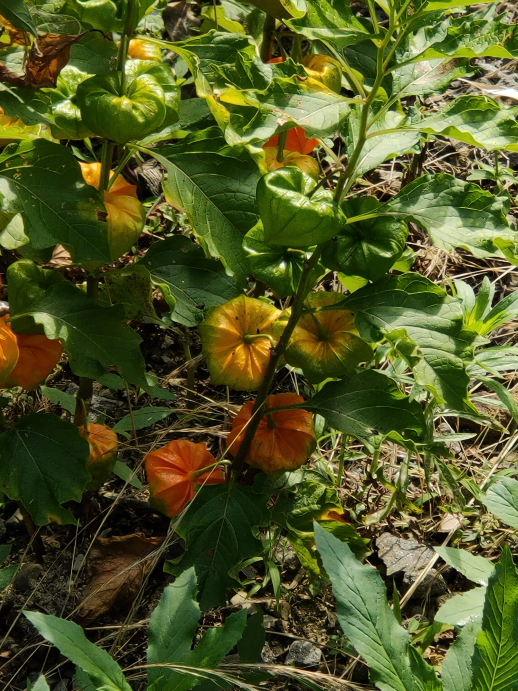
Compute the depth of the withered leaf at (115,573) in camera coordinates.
0.682 m

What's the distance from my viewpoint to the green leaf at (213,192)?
0.608 m

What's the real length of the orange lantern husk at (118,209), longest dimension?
0.050 m

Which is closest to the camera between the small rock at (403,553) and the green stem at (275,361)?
the green stem

